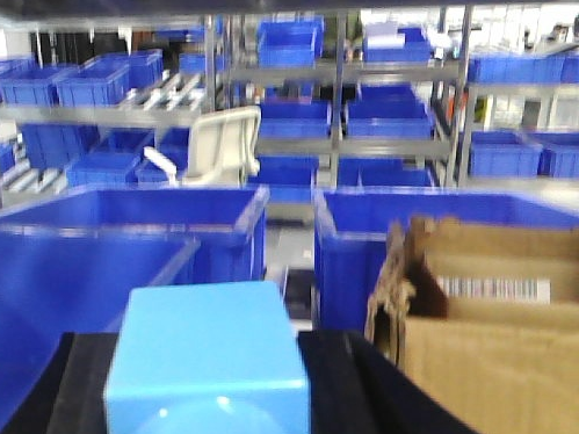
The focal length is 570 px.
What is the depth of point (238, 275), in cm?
64.7
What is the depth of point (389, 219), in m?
0.967
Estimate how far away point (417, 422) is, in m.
0.082
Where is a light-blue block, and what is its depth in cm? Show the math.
Location: (209, 404)
Edge pixels: (106, 398), (309, 398)
Apparent size = 309 - 106 = 203 px
Real size ≈ 3.0 cm
Depth = focal length · real size / apparent size = 570 · 3.0 / 203 = 8.4 cm
